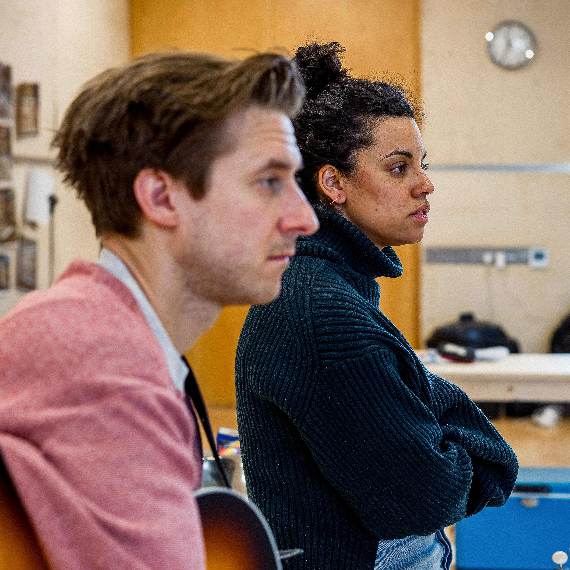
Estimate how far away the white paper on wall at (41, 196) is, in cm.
350.6
